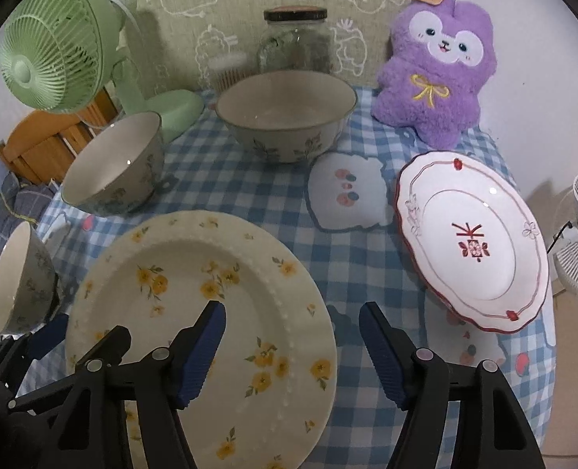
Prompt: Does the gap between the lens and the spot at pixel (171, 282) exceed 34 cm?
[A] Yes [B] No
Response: B

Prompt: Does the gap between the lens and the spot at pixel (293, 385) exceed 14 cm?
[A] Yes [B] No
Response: B

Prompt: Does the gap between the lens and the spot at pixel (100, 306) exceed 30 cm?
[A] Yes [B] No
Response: B

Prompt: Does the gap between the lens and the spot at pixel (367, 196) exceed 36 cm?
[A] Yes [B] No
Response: B

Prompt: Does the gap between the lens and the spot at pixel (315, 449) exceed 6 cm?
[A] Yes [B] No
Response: A

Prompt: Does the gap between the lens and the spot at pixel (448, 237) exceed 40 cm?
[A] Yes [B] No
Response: B

